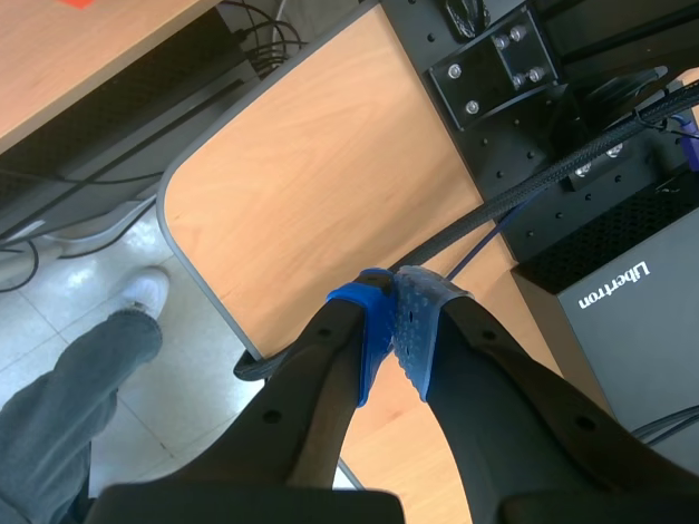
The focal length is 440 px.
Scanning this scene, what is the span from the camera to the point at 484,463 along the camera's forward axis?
8.4cm

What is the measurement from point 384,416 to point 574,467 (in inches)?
14.78

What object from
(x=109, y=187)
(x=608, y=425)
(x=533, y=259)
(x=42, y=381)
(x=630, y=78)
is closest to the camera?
(x=608, y=425)

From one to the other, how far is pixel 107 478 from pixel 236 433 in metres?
1.38

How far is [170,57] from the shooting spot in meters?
0.46

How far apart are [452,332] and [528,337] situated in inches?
13.82

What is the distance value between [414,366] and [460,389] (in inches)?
0.97

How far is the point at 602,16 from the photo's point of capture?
0.24 metres

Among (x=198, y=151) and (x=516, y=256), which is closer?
(x=198, y=151)

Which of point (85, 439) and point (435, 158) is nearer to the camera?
point (435, 158)

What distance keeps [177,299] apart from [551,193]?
916 mm

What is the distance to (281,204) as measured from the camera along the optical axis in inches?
14.11

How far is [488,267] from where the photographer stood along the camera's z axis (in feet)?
1.28

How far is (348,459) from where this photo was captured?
0.42 metres

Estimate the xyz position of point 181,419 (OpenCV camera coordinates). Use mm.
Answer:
(-440, 413, 1135)

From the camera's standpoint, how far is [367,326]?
107mm

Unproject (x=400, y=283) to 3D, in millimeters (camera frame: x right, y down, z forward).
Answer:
(14, 6, 122)

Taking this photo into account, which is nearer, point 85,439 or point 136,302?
point 85,439

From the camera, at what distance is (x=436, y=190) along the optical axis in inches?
14.53

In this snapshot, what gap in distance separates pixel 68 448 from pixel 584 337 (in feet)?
2.54

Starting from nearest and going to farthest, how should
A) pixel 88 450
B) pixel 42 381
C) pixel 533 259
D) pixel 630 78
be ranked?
pixel 630 78 < pixel 533 259 < pixel 42 381 < pixel 88 450

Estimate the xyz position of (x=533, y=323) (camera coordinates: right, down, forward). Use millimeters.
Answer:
(172, 58, 407)

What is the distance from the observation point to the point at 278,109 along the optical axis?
34.1 cm
